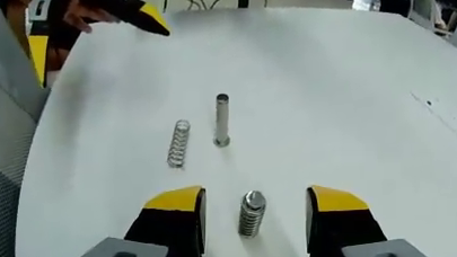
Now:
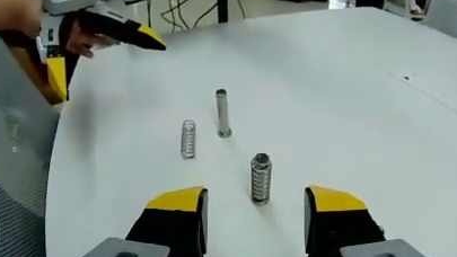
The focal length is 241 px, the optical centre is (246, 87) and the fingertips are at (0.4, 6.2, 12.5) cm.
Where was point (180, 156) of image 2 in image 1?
[167, 164]
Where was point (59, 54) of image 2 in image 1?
[44, 31]
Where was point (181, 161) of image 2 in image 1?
[167, 169]
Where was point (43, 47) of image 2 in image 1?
[29, 22]
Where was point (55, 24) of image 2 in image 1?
out of view
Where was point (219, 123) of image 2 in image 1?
[217, 130]
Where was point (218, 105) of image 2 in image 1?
[217, 111]
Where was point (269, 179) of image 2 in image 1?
[260, 219]
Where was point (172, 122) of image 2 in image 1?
[166, 118]
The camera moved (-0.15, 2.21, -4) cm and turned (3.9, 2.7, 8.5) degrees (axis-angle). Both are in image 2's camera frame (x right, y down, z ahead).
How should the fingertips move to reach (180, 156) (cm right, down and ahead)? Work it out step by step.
In image 1: (167, 164)
Lens distortion: small
With the camera's turn undone = (167, 164) rotated by (-3.9, -2.7, -8.5) degrees = (166, 196)
Shift in y = 196 − 156 = 40 px
Pixels from centre = 196 − 87 = 109 px
Depth = (focal length × move down − pixels from centre × move ahead) ÷ shift = (241 × 2.21 − 109 × (-4)) ÷ 40 = (532.61 − (-436)) ÷ 40 = 968.61 ÷ 40 = 24.2 cm
Right of the camera ≈ -7.0 cm
Down from the camera ≈ 7.4 cm
From the fingertips = (right, down, depth) − fingertips = (-7.0, 7.4, 24.2) − (0.4, 6.2, 12.5) = (-7.4, 1.2, 11.7) cm
Between the fingers? no
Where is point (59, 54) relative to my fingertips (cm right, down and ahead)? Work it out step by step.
In image 1: (44, 31)
Lens distortion: too large to triangulate
Depth by eye ≈ 18.9 cm
Right of the camera ≈ -19.2 cm
Down from the camera ≈ -3.3 cm
From the fingertips = (right, down, depth) − fingertips = (-19.2, -3.3, 18.9) − (0.4, 6.2, 12.5) = (-19.6, -9.5, 6.4) cm
Between the fingers? no
